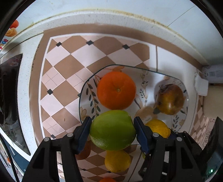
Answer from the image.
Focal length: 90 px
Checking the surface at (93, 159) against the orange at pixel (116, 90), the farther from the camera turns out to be the surface at (93, 159).
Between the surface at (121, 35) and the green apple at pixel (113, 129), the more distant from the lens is the surface at (121, 35).
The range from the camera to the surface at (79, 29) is 6 inches.
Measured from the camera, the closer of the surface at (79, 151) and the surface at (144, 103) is the surface at (79, 151).
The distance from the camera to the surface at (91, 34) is 6 inches.
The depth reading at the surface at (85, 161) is 7 inches.
